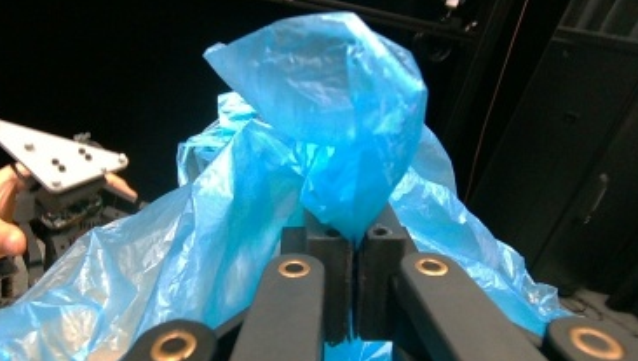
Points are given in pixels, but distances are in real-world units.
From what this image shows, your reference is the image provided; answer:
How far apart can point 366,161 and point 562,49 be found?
1555mm

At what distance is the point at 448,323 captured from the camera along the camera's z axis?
2.23 inches

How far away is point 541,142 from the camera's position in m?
1.411

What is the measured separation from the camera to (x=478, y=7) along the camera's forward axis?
4.456 feet

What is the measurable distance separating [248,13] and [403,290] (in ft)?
3.946

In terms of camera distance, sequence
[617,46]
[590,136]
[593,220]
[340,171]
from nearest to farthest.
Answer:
[340,171] < [617,46] < [590,136] < [593,220]

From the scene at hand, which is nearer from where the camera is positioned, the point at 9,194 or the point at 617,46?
the point at 9,194

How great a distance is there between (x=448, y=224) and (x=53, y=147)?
0.278 meters

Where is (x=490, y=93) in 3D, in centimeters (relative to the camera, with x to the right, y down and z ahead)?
(64.3, -32.8, 143.9)

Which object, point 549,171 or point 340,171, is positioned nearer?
point 340,171

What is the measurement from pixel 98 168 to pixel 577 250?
188.4 cm

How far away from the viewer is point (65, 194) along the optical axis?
10.95 inches

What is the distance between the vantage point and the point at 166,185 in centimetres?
130.1

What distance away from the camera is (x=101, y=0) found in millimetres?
983

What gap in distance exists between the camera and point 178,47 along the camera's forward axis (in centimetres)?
110.9

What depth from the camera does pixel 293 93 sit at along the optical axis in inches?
3.56

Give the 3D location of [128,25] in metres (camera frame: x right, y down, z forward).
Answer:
(-0.535, -0.436, 1.032)

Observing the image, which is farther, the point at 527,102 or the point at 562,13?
the point at 527,102

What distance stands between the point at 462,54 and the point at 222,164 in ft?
4.910

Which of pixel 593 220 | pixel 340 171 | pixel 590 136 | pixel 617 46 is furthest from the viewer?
pixel 593 220

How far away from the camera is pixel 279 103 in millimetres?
93

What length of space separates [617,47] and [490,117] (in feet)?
1.382

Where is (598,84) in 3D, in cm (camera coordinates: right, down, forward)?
(94.4, -32.5, 130.4)
